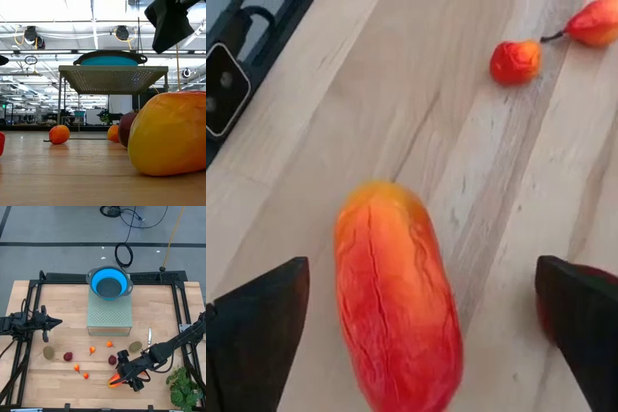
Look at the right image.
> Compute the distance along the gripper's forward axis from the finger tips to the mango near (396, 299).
Roughly 0.041 meters.
